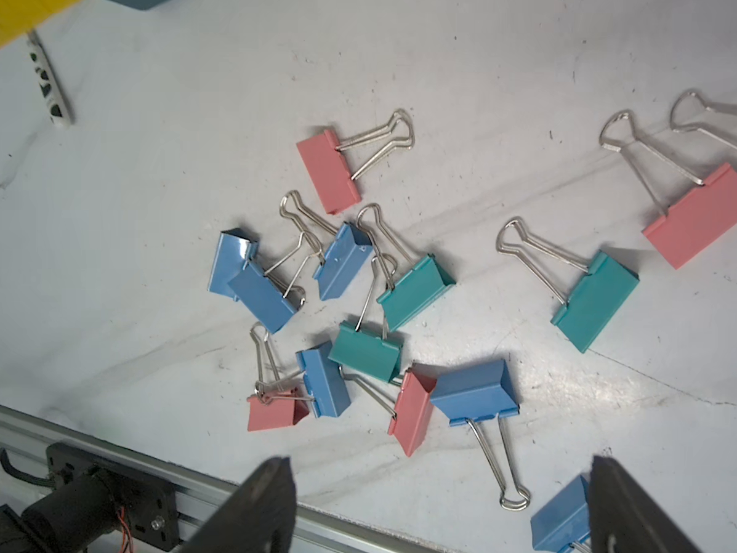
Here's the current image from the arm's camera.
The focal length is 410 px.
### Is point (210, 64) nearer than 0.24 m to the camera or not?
No

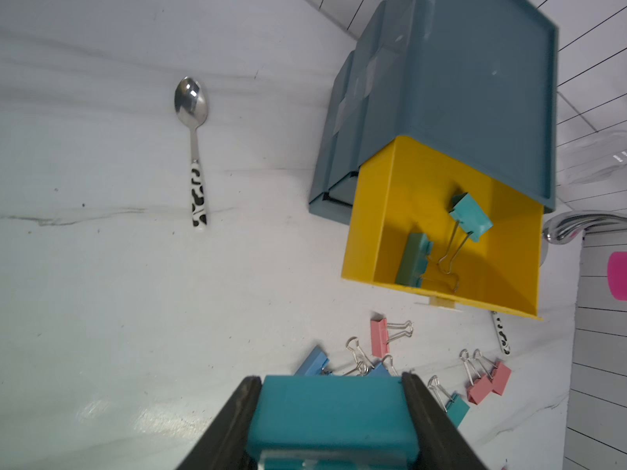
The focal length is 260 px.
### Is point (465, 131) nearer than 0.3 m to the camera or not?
Yes

